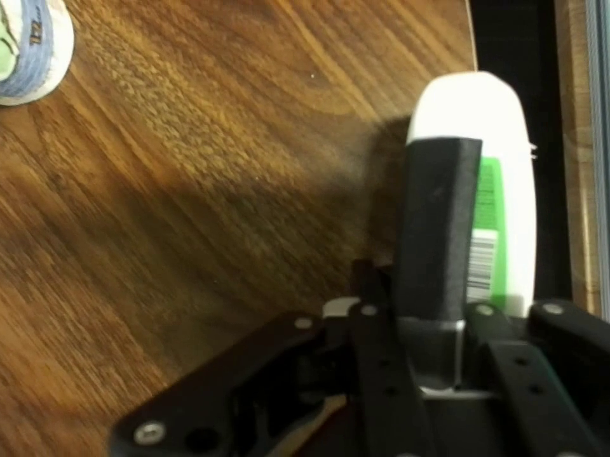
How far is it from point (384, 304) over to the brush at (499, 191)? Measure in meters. About 0.051 m, straight-line.
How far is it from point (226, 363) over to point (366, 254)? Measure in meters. About 0.110 m, straight-line.
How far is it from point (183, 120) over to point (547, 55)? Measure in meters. About 0.417 m, straight-line.
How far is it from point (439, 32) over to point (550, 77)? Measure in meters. About 0.343 m, straight-line.
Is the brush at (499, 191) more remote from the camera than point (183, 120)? nope
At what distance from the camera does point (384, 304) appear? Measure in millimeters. It's roughly 126 mm from the lens.
